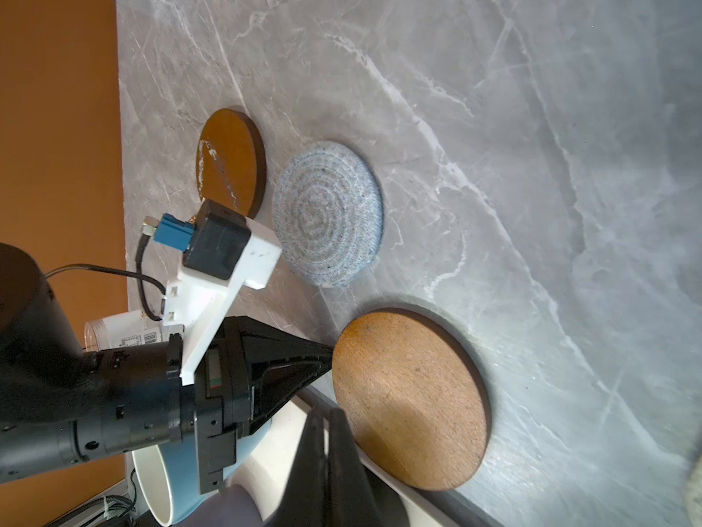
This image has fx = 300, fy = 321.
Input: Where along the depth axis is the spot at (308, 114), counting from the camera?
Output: 22.7 centimetres
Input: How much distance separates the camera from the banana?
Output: banana not visible
